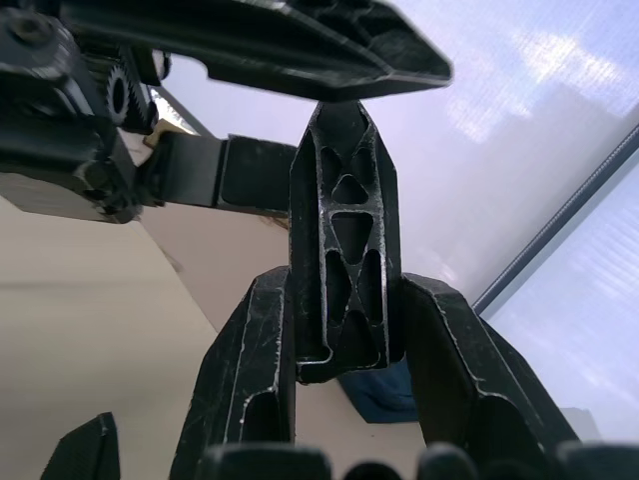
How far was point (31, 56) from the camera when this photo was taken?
0.071m

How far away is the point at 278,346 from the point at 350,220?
3.9cm

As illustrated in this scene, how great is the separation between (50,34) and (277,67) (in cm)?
4.3

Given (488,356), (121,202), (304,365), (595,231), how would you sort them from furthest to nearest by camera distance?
(595,231)
(121,202)
(304,365)
(488,356)

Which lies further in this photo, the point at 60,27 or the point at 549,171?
the point at 549,171

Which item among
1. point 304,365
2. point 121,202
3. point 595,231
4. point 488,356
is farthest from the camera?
point 595,231

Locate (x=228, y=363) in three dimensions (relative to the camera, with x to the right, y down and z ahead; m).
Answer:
(-0.015, 0.020, 0.063)

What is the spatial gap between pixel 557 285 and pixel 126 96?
2.489ft

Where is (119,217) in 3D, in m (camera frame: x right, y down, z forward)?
(-0.066, -0.007, 0.127)

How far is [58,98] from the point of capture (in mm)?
76

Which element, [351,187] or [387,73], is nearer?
[387,73]

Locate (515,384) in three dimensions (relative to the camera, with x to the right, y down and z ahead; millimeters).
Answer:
(29, 22, 61)

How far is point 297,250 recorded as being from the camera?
0.304 feet

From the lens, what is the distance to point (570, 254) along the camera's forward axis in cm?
69.1

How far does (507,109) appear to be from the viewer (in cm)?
75.2

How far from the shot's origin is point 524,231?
732mm

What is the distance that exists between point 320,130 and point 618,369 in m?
0.749

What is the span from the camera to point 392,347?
8.8 cm

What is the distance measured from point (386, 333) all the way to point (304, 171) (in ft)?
0.140

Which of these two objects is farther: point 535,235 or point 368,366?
point 535,235

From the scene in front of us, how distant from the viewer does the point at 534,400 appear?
0.059 m

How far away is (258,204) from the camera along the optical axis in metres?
0.141

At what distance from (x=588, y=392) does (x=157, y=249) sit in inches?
27.22
